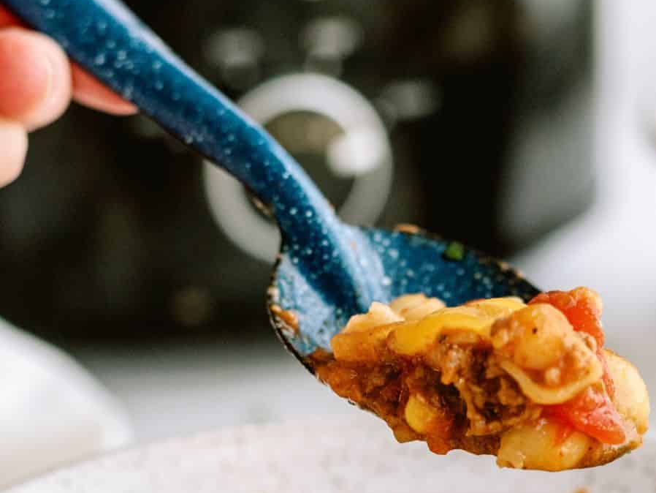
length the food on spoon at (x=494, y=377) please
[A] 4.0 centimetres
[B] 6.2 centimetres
B
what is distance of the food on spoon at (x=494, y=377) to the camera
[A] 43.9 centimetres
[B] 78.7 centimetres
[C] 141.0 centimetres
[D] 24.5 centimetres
A
